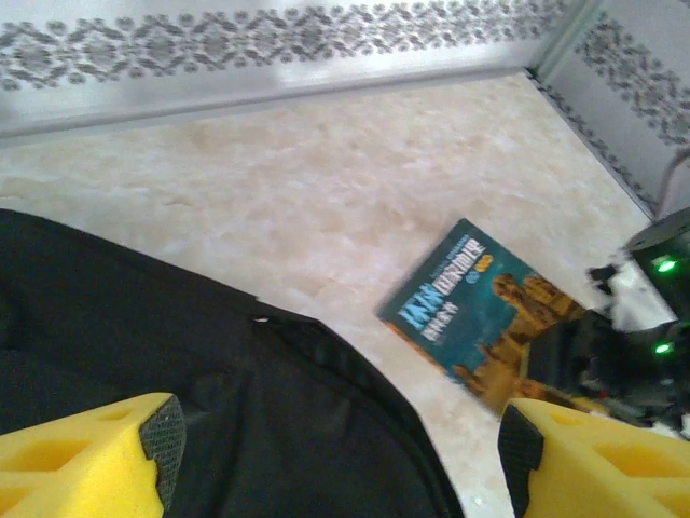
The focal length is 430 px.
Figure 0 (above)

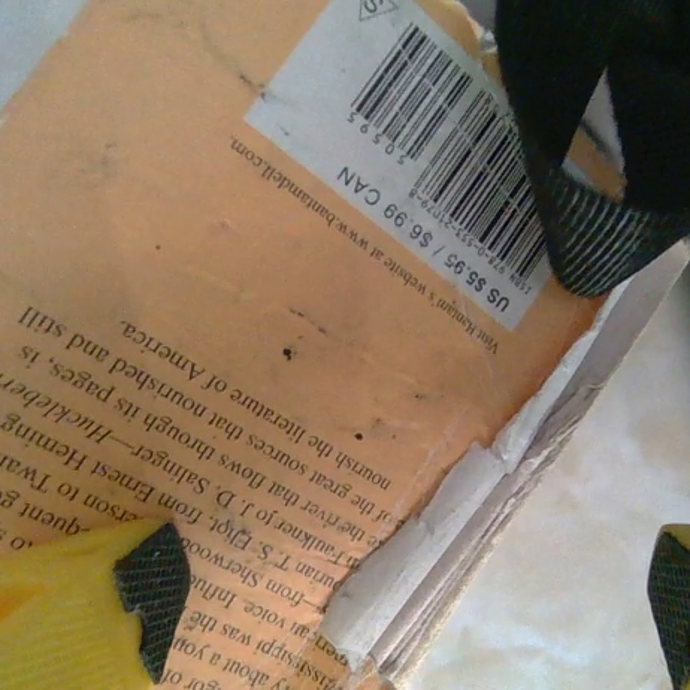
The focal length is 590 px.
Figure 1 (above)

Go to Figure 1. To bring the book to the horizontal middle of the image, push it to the right.
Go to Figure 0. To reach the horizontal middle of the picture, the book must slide left.
